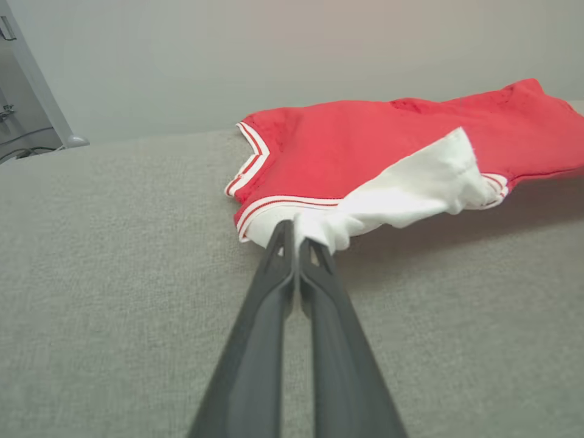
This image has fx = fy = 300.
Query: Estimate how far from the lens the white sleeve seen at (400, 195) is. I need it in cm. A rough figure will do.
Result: Approx. 16 centimeters.
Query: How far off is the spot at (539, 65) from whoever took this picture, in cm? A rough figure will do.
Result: Approx. 60 centimeters.
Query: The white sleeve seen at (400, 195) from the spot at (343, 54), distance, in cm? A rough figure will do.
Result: Approx. 47 centimeters.
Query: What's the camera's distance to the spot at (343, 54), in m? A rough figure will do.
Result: Approx. 0.53 meters.
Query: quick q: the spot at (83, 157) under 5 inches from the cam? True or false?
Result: False.
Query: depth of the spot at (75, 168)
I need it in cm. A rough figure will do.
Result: Approx. 30 centimeters.
